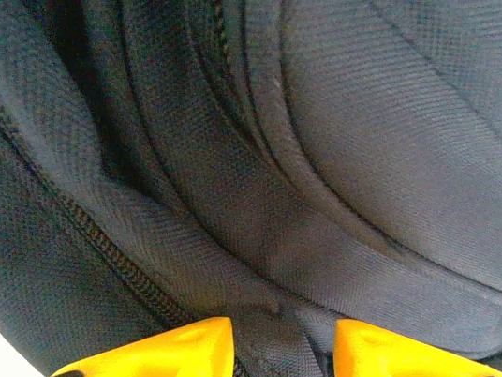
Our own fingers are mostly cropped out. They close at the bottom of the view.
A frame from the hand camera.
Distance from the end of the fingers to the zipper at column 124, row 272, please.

~0.046 m

